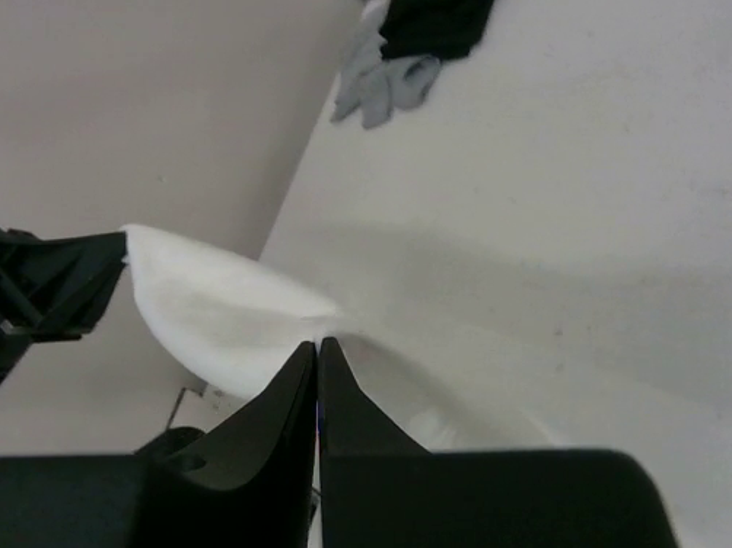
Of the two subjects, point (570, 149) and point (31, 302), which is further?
point (570, 149)

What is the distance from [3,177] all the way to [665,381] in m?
0.756

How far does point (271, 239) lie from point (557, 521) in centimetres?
84.8

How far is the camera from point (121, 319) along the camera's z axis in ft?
2.674

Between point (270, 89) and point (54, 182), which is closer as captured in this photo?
point (54, 182)

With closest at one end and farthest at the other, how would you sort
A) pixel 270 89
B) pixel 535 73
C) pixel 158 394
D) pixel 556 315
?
pixel 556 315
pixel 535 73
pixel 158 394
pixel 270 89

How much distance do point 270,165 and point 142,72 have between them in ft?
0.786

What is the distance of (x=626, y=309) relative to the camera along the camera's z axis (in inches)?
16.24

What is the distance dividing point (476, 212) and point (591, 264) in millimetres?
143

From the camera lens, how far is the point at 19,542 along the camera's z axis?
3.0cm

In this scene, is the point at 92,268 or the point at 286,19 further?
the point at 286,19

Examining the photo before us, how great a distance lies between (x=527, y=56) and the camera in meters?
0.596

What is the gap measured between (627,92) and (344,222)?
356 millimetres

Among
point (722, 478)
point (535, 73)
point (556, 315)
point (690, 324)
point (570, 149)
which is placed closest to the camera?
point (722, 478)

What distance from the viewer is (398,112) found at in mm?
737

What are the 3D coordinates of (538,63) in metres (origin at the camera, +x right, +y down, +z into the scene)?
(0.171, -0.210, 0.579)

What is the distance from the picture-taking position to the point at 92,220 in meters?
0.774

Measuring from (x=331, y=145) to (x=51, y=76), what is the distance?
1.259 feet

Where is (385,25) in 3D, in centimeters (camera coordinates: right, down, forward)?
(2.5, -32.1, 74.3)

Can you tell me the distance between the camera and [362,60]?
815 mm

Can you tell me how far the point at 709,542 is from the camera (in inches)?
12.77

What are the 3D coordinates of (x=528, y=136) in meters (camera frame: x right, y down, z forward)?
(0.153, -0.130, 0.551)

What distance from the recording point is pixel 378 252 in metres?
0.654
